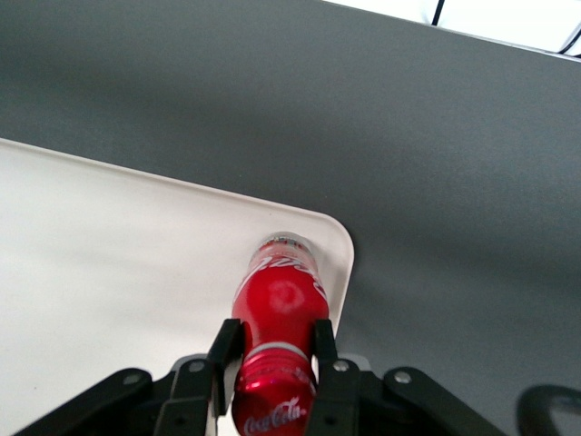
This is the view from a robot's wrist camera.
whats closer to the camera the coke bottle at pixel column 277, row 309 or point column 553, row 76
coke bottle at pixel column 277, row 309

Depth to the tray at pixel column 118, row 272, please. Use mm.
301

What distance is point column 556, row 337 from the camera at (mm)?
298

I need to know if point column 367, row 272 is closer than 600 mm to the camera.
Yep.

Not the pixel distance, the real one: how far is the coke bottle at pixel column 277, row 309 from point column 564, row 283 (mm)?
279

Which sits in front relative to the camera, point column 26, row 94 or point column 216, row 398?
point column 216, row 398

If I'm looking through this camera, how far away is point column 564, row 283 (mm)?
299

